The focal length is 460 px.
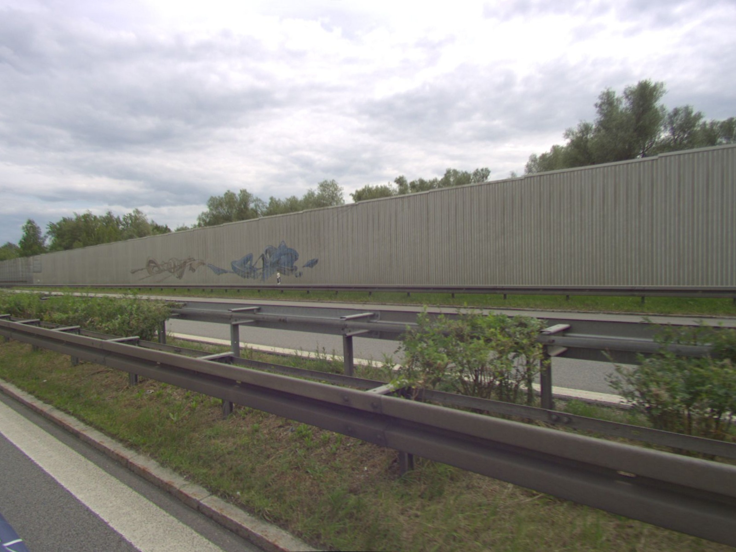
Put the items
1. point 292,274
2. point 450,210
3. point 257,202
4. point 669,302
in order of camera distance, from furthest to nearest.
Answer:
point 257,202 → point 292,274 → point 450,210 → point 669,302

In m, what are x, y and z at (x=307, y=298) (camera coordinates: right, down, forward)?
(-2.87, 1.03, 21.68)

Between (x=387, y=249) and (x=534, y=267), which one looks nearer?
(x=534, y=267)

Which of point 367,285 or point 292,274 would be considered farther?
point 292,274

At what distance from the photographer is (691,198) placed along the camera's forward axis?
554 inches

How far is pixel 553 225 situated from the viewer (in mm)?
16453

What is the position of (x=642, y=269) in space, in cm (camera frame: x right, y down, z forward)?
(853, -20, 1488)

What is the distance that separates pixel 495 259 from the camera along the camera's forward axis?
58.4ft

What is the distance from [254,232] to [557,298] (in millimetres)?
18311

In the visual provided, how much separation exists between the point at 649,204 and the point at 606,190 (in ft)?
4.31

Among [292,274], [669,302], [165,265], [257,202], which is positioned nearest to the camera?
[669,302]

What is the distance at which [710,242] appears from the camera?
45.3 ft

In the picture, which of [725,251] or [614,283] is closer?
[725,251]

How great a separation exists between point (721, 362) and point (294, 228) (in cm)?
2350

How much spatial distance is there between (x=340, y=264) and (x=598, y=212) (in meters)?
11.7

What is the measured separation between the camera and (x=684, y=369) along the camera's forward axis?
2.61 metres

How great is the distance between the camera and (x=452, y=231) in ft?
61.9

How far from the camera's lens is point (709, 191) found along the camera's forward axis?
45.3 ft

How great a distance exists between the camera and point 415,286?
58.5 feet

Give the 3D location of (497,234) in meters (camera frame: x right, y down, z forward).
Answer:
(4.86, -1.53, 17.71)

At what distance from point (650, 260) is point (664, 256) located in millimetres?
356

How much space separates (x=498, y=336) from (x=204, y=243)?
30866mm

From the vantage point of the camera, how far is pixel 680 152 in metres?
14.1
